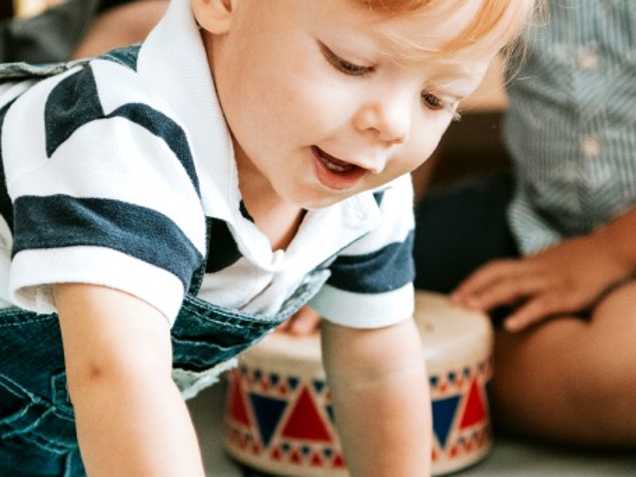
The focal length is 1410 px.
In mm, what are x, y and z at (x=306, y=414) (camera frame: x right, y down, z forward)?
(-9, 129, 1031)

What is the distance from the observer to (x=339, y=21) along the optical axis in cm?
63

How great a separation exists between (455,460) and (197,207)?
0.45 metres

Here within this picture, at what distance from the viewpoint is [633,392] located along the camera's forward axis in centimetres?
105

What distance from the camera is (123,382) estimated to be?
1.96ft

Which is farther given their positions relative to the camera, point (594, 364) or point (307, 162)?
point (594, 364)

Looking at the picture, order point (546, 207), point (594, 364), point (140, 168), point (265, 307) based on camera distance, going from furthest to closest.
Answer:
point (546, 207) > point (594, 364) > point (265, 307) > point (140, 168)

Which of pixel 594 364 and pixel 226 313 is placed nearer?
pixel 226 313

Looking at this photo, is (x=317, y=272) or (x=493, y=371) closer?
(x=317, y=272)

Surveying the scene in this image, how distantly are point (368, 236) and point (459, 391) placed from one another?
26 cm

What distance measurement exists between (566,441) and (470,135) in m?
0.50

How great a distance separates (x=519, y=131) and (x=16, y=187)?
70 cm

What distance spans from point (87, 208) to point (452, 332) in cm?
50

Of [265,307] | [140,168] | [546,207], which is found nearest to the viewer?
[140,168]

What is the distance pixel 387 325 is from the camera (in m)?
0.84

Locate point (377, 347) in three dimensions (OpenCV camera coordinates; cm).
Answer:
(4, 7, 84)

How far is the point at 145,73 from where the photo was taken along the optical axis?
0.67 meters

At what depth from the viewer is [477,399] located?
1061mm

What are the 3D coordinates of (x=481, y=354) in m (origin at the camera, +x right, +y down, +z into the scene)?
(0.12, 0.09, 1.07)

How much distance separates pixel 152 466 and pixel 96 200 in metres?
0.12

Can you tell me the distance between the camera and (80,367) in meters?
0.61

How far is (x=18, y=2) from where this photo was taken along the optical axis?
1.51 meters

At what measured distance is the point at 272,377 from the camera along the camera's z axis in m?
1.04
